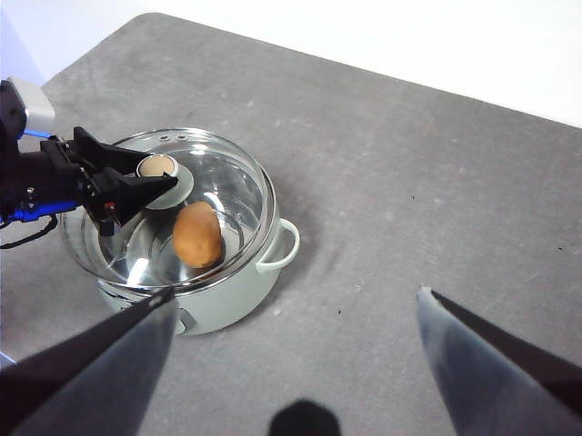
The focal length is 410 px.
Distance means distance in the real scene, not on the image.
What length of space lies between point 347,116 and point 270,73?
21.3 cm

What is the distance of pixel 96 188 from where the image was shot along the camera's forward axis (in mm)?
410

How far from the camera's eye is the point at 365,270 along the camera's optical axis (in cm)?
60.4

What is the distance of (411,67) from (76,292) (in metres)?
0.726

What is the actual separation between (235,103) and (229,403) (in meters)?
0.565

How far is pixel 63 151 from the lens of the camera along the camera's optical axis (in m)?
0.414

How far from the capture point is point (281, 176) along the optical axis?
0.712 metres

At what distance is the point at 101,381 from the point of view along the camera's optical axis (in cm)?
8.6

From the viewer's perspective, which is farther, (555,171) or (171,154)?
(555,171)

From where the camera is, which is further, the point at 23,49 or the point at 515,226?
the point at 23,49

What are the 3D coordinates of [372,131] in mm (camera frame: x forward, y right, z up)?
(770, 139, 161)

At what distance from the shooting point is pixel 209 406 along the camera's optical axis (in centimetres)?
50.2

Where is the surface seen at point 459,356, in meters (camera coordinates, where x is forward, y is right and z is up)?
(0.104, 0.041, -0.035)

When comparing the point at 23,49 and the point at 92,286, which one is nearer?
the point at 92,286

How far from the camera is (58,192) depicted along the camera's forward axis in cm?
39.7

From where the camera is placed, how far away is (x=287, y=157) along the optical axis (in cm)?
73.9

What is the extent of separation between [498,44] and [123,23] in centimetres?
87.5

